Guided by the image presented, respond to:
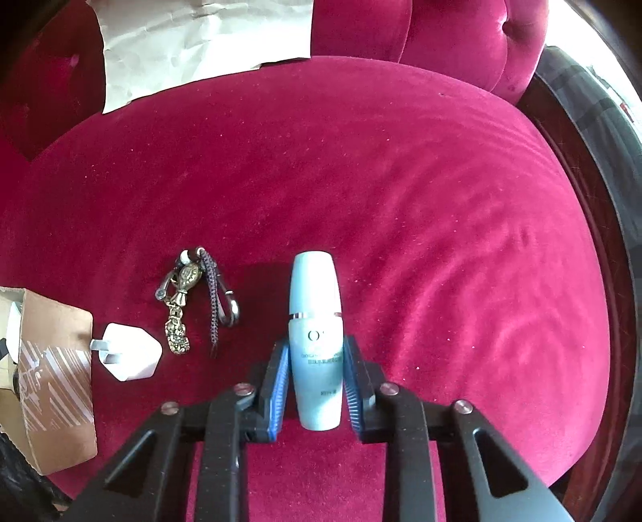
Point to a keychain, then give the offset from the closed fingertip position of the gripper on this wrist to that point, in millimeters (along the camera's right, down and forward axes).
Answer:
(189, 276), offset (-72, -38, -3)

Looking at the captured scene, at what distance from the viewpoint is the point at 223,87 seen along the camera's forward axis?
0.193 m

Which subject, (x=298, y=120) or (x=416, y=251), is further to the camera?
(x=298, y=120)

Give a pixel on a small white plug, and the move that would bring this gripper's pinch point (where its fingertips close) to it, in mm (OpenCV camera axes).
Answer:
(131, 357), offset (-98, 5, -31)

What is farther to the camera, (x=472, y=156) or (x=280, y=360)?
(x=472, y=156)

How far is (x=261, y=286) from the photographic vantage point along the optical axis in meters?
0.139

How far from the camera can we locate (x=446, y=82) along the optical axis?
0.222 meters

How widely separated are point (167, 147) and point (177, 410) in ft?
0.672

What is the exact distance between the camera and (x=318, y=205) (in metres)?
0.153

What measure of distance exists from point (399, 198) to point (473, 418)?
0.460 ft

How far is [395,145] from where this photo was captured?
17.1 cm

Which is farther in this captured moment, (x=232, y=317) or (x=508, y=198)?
(x=508, y=198)

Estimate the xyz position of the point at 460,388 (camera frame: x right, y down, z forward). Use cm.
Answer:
(9.2, 7.1, 12.8)

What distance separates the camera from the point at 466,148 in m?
0.178

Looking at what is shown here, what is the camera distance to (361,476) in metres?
0.111

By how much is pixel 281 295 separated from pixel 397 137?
0.510ft

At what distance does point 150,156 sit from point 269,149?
113mm

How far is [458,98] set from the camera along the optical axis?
209mm

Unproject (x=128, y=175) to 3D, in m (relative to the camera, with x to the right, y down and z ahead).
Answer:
(-0.166, -0.090, 0.159)

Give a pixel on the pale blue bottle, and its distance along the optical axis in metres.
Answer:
[315, 329], 0.109 metres
